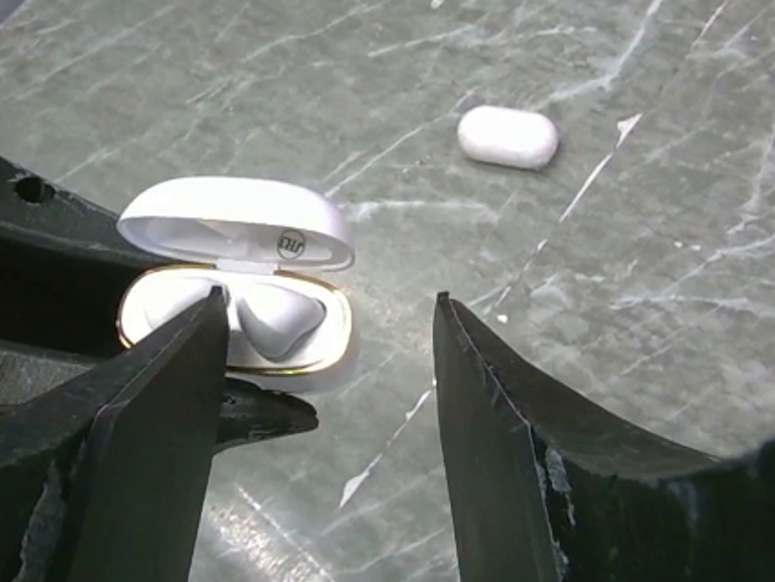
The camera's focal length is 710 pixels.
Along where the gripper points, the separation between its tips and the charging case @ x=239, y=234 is 1.9 cm.
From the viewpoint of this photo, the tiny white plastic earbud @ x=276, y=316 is 15.6 cm away.
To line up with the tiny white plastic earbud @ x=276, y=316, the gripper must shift left.
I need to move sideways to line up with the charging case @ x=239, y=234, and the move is 2.0 cm to the left.
